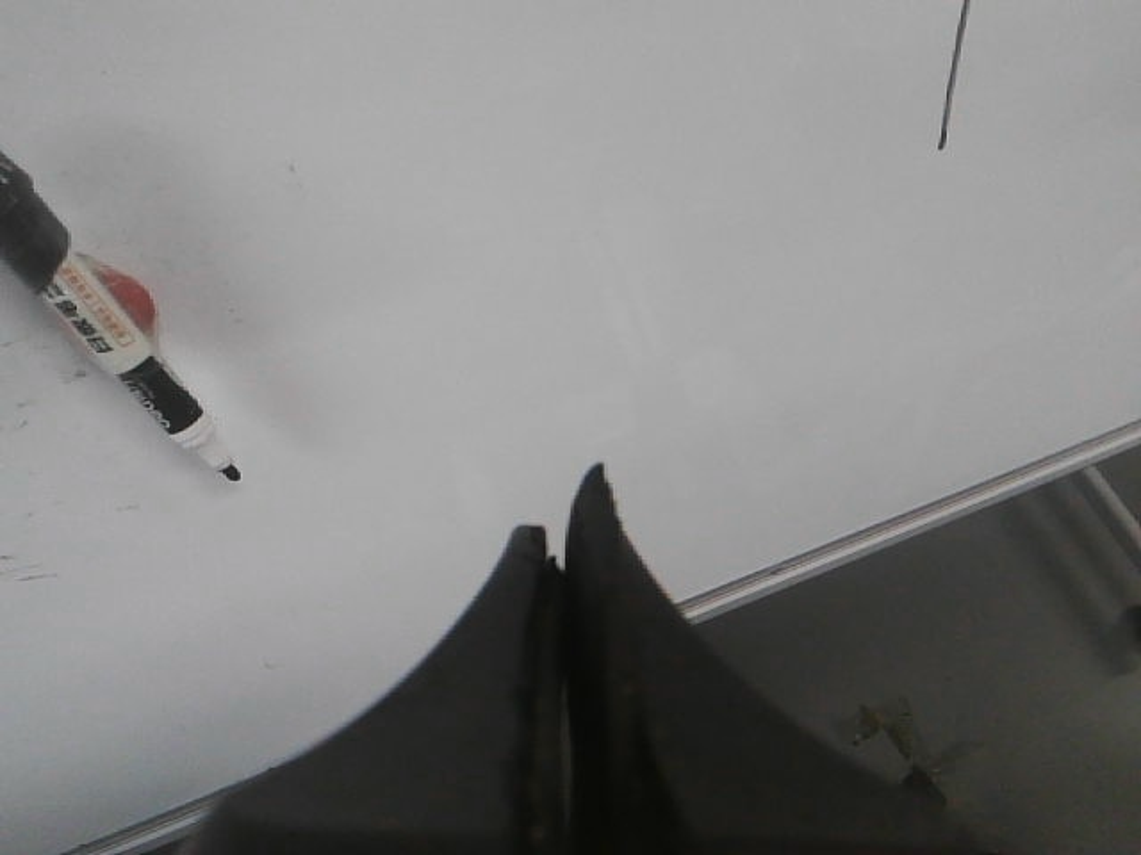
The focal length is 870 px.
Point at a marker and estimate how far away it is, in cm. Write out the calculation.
Pixel: (100, 303)
Edges: (82, 348), (146, 291)
Span in the image = √((146 - 82)² + (348 - 291)²) = 86 px
Actual span ≈ 2.9 cm
Depth = focal length × actual span / span in the image = 870 × 2.9 / 86 = 29.3 cm
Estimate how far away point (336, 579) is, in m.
0.378
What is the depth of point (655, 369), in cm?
38.2
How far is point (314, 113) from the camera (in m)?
0.296
